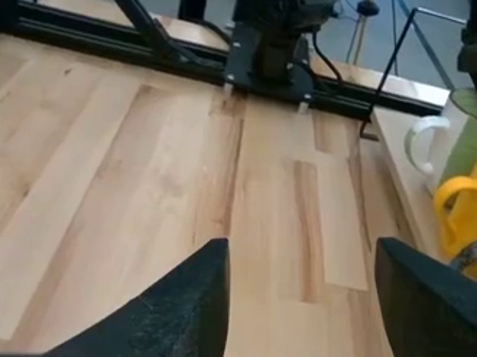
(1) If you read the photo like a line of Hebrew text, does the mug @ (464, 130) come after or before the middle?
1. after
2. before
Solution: 2. before
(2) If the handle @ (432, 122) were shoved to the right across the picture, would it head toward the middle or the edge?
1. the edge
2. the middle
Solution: 1. the edge
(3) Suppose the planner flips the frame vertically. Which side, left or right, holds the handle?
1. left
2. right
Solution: 2. right
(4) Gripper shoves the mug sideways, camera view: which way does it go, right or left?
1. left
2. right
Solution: 2. right
